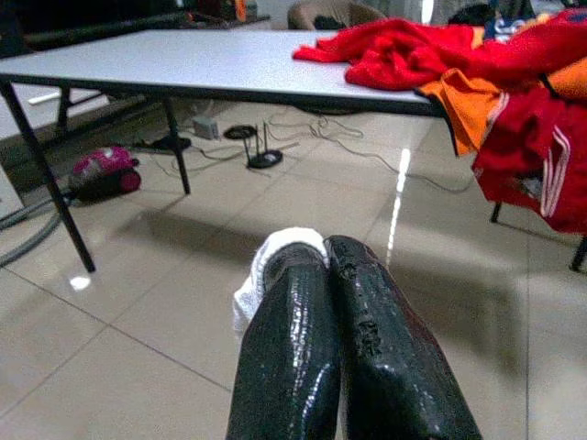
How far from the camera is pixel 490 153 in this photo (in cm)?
49.0

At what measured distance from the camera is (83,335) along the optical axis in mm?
1054

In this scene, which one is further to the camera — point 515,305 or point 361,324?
point 515,305

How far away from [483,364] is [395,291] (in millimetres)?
988

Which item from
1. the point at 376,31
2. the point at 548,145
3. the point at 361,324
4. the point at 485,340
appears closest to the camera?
the point at 361,324

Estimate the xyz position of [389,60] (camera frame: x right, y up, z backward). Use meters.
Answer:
(0.167, 0.265, -0.629)

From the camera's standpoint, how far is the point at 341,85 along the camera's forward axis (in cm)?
60.1

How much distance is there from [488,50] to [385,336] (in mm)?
553

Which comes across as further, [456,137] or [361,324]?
[456,137]

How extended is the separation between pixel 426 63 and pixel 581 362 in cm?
81.9

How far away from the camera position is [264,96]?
618 mm

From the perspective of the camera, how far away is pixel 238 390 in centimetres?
6.2

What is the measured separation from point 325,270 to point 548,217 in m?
0.54

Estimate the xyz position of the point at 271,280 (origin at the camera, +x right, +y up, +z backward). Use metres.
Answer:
(-0.004, -0.014, -0.081)

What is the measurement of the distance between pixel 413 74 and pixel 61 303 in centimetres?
120.1

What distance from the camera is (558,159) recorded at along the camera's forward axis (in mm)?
469

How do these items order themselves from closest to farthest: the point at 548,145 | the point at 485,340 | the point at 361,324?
the point at 361,324 → the point at 548,145 → the point at 485,340

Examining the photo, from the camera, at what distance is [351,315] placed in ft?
0.22

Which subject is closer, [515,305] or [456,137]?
[456,137]

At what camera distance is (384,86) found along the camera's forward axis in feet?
1.84

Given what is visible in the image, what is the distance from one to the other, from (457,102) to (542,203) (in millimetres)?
182

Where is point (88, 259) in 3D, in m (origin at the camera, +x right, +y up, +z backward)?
(-0.694, -0.151, -1.260)

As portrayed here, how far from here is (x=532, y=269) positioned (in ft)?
3.68
